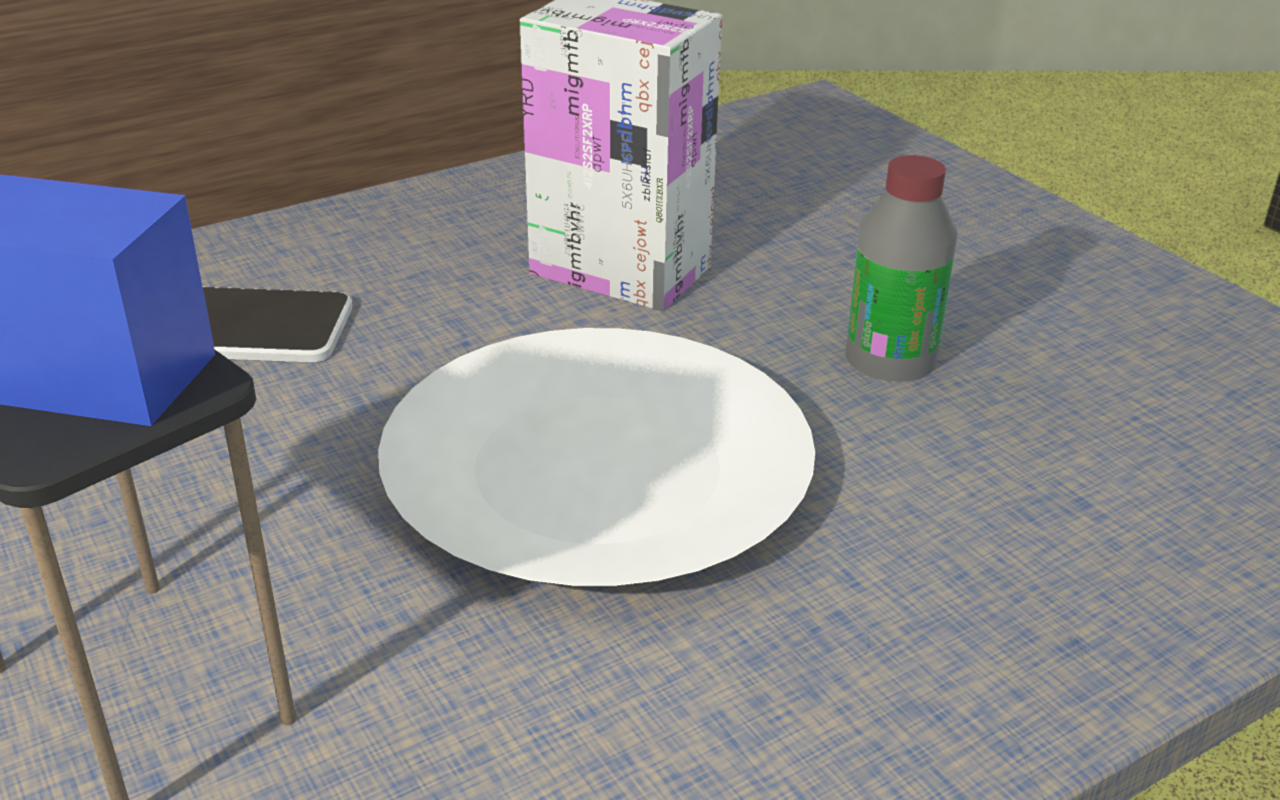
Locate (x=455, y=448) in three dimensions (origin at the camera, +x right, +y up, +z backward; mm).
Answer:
(-93, -25, -688)

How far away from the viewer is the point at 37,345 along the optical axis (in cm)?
42.4

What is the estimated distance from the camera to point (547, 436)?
0.70 meters

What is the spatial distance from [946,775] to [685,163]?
1.294 feet

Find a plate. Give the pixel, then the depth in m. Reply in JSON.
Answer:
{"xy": [596, 456], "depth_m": 0.691}

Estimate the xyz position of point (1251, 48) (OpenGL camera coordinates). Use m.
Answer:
(1.641, 0.943, -3.644)

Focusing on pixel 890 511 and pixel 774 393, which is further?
pixel 774 393

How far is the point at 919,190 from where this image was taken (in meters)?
0.71

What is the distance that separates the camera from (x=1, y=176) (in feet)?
1.46

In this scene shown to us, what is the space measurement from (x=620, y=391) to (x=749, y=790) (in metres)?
0.27

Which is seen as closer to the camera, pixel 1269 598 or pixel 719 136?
pixel 1269 598

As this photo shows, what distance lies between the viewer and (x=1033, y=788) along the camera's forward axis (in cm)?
52.3

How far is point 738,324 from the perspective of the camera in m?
0.81

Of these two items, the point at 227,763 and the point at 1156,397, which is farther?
the point at 1156,397

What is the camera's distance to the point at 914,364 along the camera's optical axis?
75.4cm

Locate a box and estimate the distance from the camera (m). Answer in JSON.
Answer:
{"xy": [620, 145], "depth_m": 0.774}

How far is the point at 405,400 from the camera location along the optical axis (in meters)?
0.70

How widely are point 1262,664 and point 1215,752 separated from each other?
4.088ft

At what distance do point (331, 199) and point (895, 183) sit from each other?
418 mm
